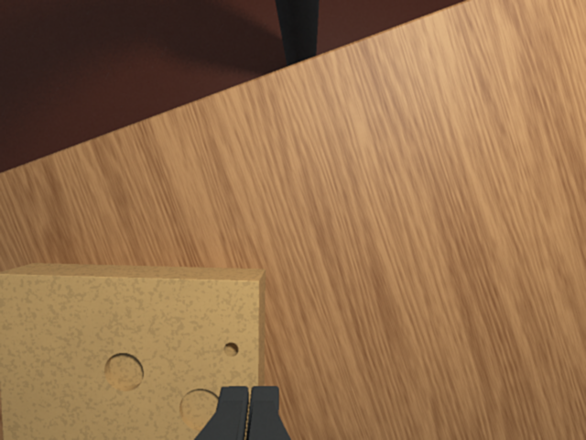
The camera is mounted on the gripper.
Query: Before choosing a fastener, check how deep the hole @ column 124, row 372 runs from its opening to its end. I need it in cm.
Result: 0.8 cm
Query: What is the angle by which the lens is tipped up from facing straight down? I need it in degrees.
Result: 6°
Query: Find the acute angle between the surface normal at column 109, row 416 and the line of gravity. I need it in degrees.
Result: 0°
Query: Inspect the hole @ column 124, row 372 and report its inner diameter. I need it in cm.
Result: 3.1 cm
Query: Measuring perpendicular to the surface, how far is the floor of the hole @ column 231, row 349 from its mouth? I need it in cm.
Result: 1.1 cm
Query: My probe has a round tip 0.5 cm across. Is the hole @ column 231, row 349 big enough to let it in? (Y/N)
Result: Y
